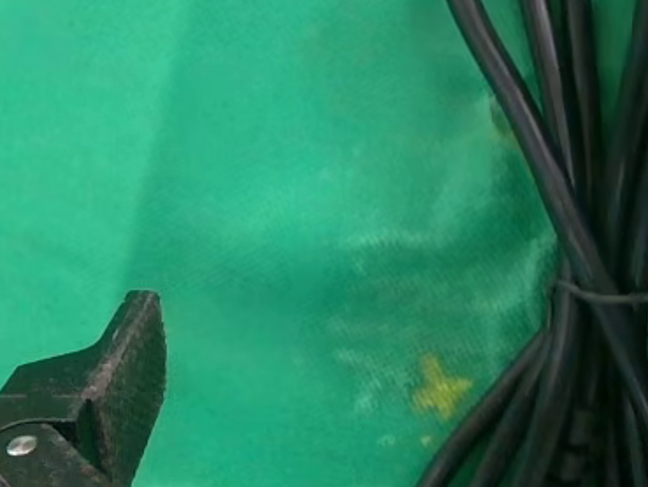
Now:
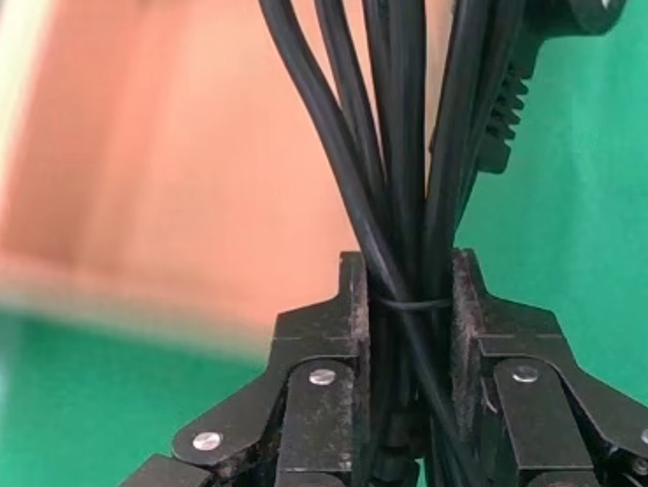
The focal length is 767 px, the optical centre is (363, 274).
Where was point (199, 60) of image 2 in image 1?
out of view
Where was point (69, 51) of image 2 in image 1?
out of view
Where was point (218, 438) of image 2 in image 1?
on the gripper
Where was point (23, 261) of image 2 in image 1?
out of view
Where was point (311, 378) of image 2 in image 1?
on the gripper
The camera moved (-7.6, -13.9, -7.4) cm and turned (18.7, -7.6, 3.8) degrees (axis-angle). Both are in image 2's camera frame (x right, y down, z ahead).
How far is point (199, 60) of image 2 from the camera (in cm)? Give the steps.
Same point in image 1: out of view, so can't triangulate
Estimated depth ≈ 38.4 cm
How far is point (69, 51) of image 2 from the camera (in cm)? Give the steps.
Same point in image 1: out of view, so can't triangulate
Estimated depth ≈ 36.5 cm
